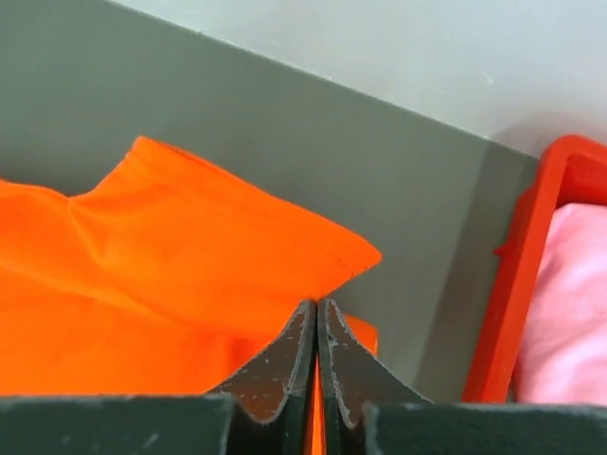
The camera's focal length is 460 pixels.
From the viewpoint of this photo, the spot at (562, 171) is 11.6 inches away.
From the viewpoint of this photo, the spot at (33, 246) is 12.6 inches away.
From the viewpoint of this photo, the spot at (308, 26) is 13.3 inches away.
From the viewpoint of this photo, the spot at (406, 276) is 13.5 inches away.
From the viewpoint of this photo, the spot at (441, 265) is 13.7 inches away.
